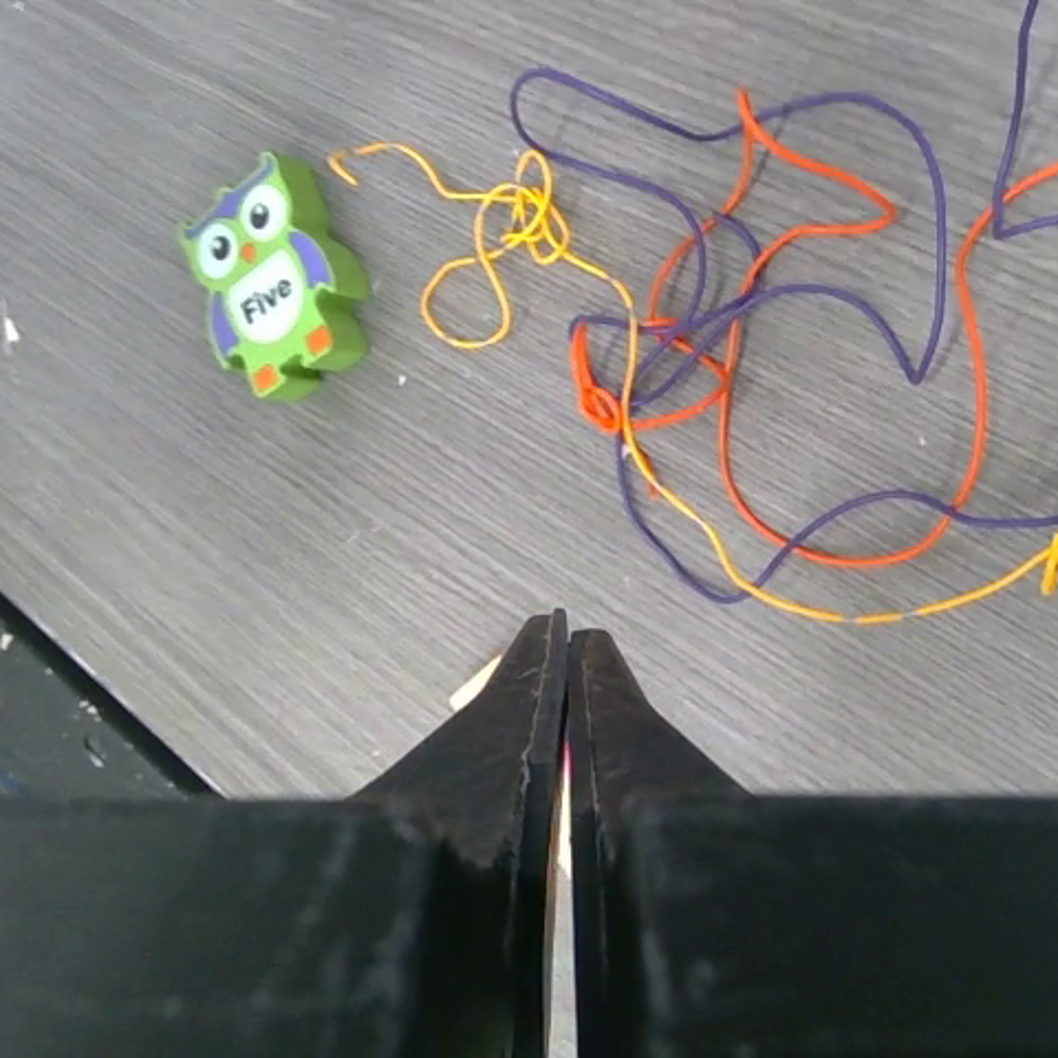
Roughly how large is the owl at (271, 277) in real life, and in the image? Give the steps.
Real size ≈ 7.1 cm
Opposite edges: (225, 187), (321, 375)
Size in pixels = sqrt((321 - 225)^2 + (375 - 187)^2) = 211 px
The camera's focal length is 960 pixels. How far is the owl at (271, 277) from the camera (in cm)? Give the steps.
Depth = focal length * real size / size in pixels = 960 * 7.1 / 211 = 32.3 cm
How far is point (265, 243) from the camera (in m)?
0.304
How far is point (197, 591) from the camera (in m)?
0.353
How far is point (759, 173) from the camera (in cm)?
25.5
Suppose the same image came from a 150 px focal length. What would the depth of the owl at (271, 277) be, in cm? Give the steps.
Depth = focal length * real size / size in pixels = 150 * 7.1 / 211 = 5.0 cm
